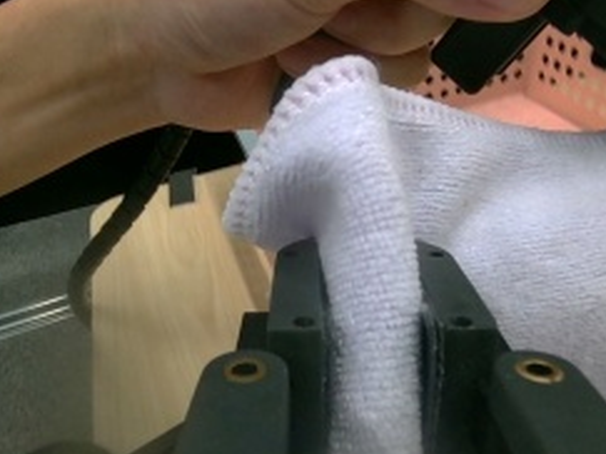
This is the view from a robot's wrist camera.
In terms of distance from the camera, by what margin does pixel [66, 273] exceed pixel [138, 275]? Roughly is fine.
Answer: 1.03 meters
Work out how far pixel [497, 442] is from the towel seen at [582, 263]. Roughly is fine.
Answer: 0.05 meters
Please compute the straight-line distance between pixel [66, 273] and pixel [43, 365]. Roughly is fine.
Answer: 0.29 meters
Does the towel seen at [582, 263] or pixel [497, 442] sit farther from the camera?
Answer: the towel seen at [582, 263]
